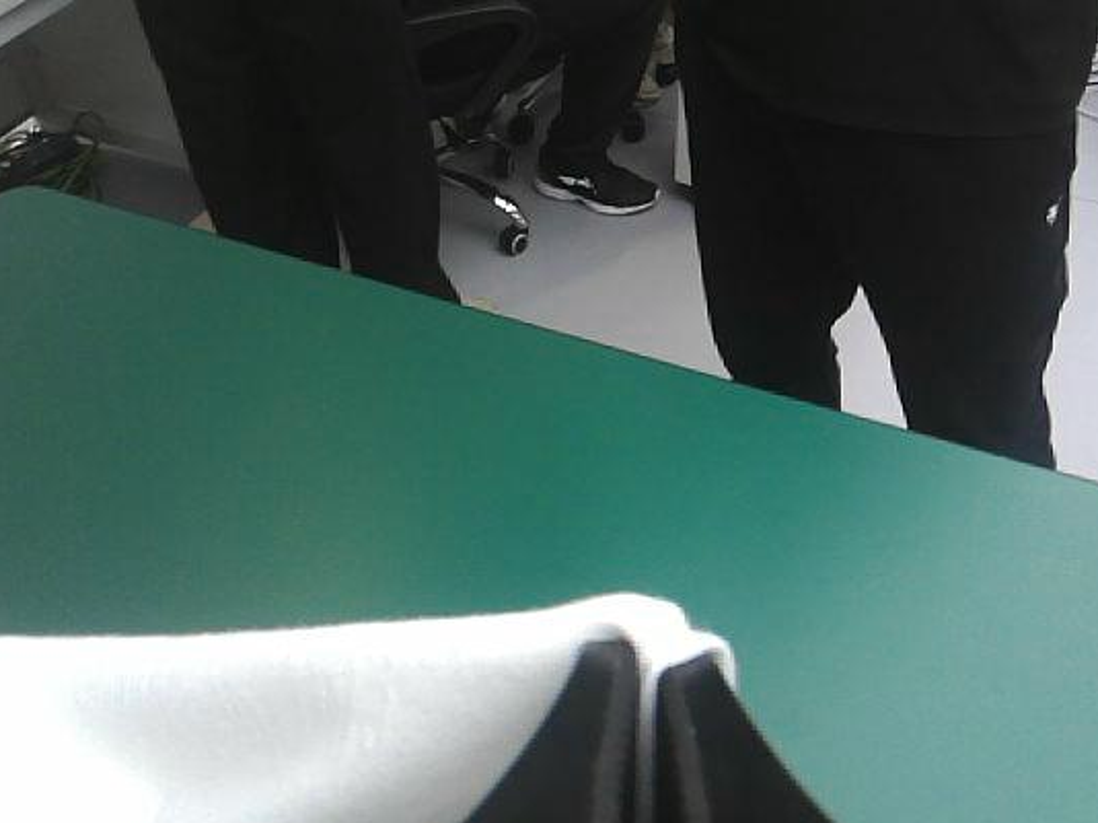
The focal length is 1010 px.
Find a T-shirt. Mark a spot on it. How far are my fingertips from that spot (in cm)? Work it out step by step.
Where the fingertips would meet: pixel (644, 713), depth: about 12.2 cm
T-shirt: pixel (916, 66), depth: about 79.6 cm
Forward = object depth - fingertip depth = 79.6 - 12.2 = 67.4 cm
Right of the fingertips: about 21.9 cm
Down from the fingertips: about -32.7 cm
Distance = sqrt(forward^2 + right^2 + down^2) = sqrt(67.4^2 + 21.9^2 + (-32.7)^2) = 78.0 cm
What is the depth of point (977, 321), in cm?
96.8
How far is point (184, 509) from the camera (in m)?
0.657
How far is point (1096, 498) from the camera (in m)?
0.657
